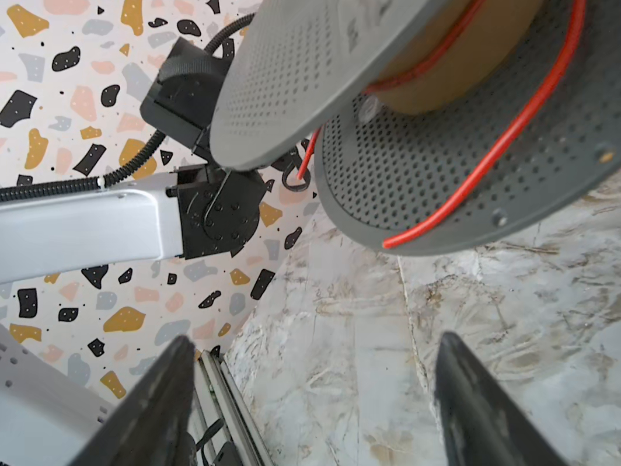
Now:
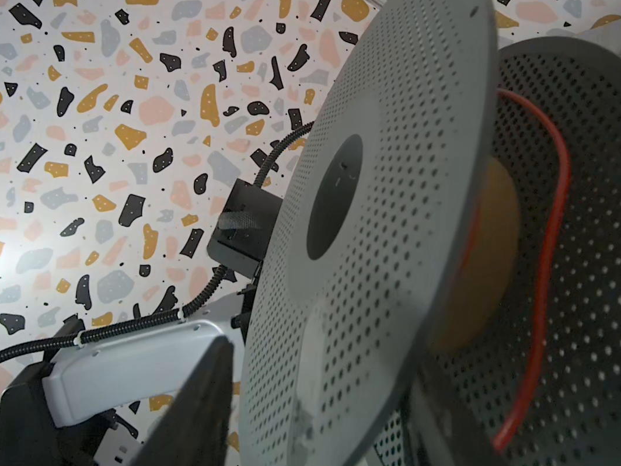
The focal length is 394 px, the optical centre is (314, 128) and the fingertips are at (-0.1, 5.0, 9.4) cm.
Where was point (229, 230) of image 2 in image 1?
[174, 80]
